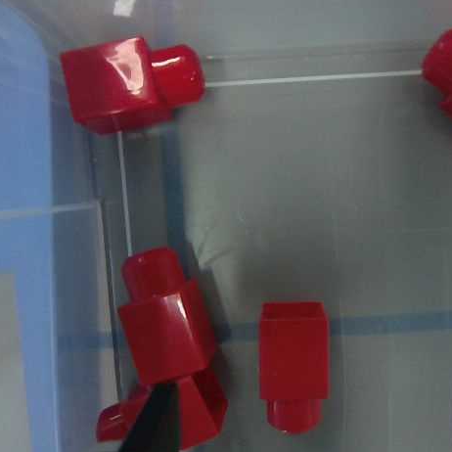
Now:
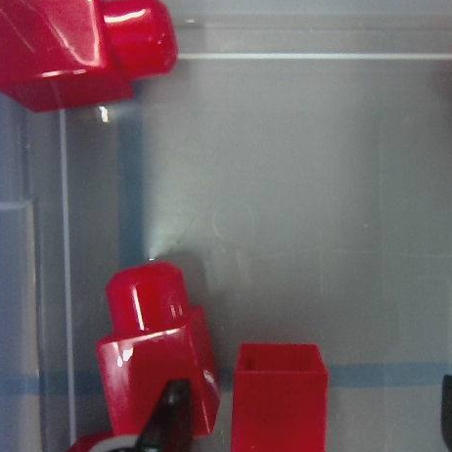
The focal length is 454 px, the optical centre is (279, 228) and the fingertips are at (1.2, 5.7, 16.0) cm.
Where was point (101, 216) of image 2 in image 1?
[152, 210]
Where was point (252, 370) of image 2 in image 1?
[273, 318]
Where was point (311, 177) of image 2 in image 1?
[312, 173]
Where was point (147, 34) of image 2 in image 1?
[182, 74]
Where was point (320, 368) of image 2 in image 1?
[322, 316]
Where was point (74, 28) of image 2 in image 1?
[130, 77]
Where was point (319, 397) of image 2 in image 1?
[322, 336]
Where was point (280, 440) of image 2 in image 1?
[297, 368]
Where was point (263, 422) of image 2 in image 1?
[283, 355]
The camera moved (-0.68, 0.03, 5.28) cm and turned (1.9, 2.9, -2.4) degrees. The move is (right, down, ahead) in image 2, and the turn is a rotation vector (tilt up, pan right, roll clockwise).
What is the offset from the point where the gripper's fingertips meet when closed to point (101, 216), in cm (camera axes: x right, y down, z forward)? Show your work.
Match in image 1: (152, 210)
Lens distortion: small
With the camera's turn undone = (152, 210) rotated by (-1.9, -2.9, 2.4) degrees = (128, 219)
Disparity in x = 128 − 101 = 27 px
Pixels from centre = 128 − 279 = -151 px
Depth = (focal length × move right − pixels from centre × move ahead) ÷ disparity = (454 × (-0.68) − (-151) × 5.28) ÷ 27 = (-308.72 − (-797.28)) ÷ 27 = 488.56 ÷ 27 = 18.1 cm
Right of the camera = (x − centre x) × depth ÷ focal length = (101 − 279) × 18.1 ÷ 454 = -7.1 cm
Down from the camera = (y − centre y) × depth ÷ focal length = (216 − 228) × 18.1 ÷ 454 = -0.5 cm
From the fingertips = (right, down, depth) − fingertips = (-7.1, -0.5, 18.1) − (1.2, 5.7, 16.0) = (-8.3, -6.2, 2.1) cm
Between the fingers? no
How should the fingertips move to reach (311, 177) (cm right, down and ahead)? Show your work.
Match in image 1: (312, 173)
Lens distortion: small
With the camera's turn undone = (312, 173) rotated by (-1.9, -2.9, 2.4) degrees = (291, 189)
Disparity in x = 291 − 311 = -20 px
Pixels from centre = 291 − 279 = 12 px
Depth = (focal length × move right − pixels from centre × move ahead) ÷ disparity = (454 × (-0.68) − 12 × 5.28) ÷ (-20) = (-308.72 − 63.36) ÷ (-20) = -372.08 ÷ (-20) = 18.6 cm
Right of the camera = (x − centre x) × depth ÷ focal length = (311 − 279) × 18.6 ÷ 454 = 1.3 cm
Down from the camera = (y − centre y) × depth ÷ focal length = (177 − 228) × 18.6 ÷ 454 = -2.1 cm
From the fingertips = (right, down, depth) − fingertips = (1.3, -2.1, 18.6) − (1.2, 5.7, 16.0) = (0.1, -7.8, 2.6) cm
Between the fingers? no
